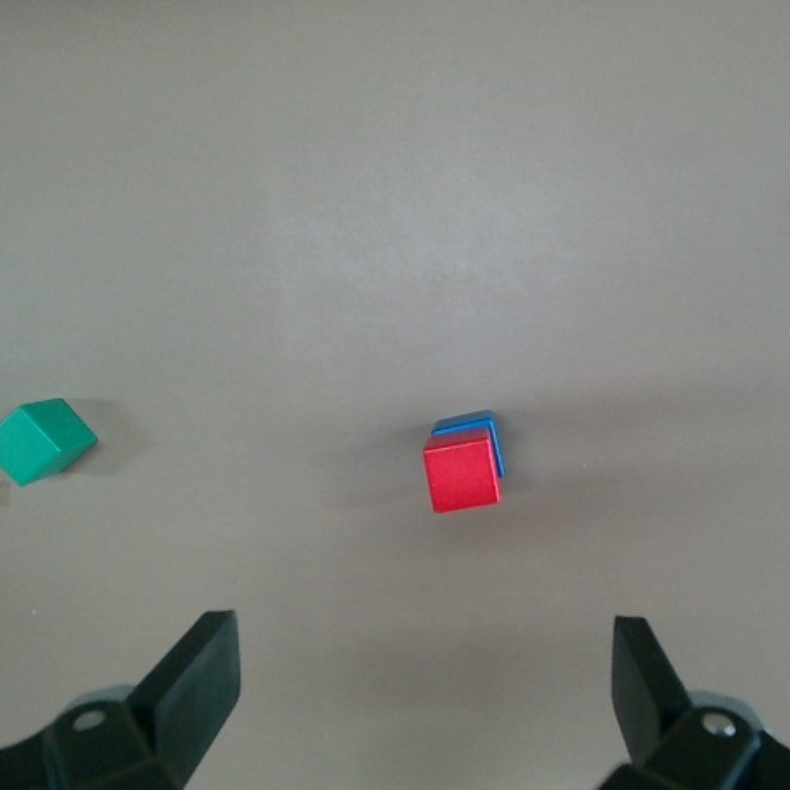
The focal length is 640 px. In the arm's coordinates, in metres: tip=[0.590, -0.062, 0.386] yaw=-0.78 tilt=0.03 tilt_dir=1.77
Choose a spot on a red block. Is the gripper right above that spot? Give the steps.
Red block: pixel (460, 460)
Spot straight below the gripper: (464, 437)
Gap right in the image: about -0.003 m
Gap up in the image: about -0.016 m
Image right, in the arm's axes = (cos(yaw), sin(yaw)) = (cos(-0.78), sin(-0.78)) = (0.711, -0.703)
Image up, in the arm's axes = (-sin(yaw), cos(yaw)) = (0.703, 0.711)
Move = gap right * image right + gap up * image up = -0.003 * (0.711, -0.703) + (-0.016) * (0.703, 0.711) = (-0.013, -0.009) m
Target = tip + move = (0.590, -0.062) + (-0.013, -0.009) = (0.577, -0.071) m
Length of the move = sqrt((-0.013)^2 + (-0.009)^2) = 0.016 m
Lined up (within 0.02 m)? 0.016 < 0.02, so yes
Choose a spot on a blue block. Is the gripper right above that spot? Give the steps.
Blue block: pixel (481, 418)
Spot straight below the gripper: (464, 437)
Gap right in the image: about 0.013 m
Gap up in the image: about 0.007 m
Image right, in the arm's axes = (cos(yaw), sin(yaw)) = (cos(-0.78), sin(-0.78)) = (0.711, -0.703)
Image up, in the arm's axes = (-sin(yaw), cos(yaw)) = (0.703, 0.711)
Move = gap right * image right + gap up * image up = 0.013 * (0.711, -0.703) + 0.007 * (0.703, 0.711) = (0.014, -0.004) m
Target = tip + move = (0.590, -0.062) + (0.014, -0.004) = (0.604, -0.066) m
Length of the move = sqrt(0.014^2 + (-0.004)^2) = 0.015 m
Lined up (within 0.02 m)? 0.015 < 0.02, so yes
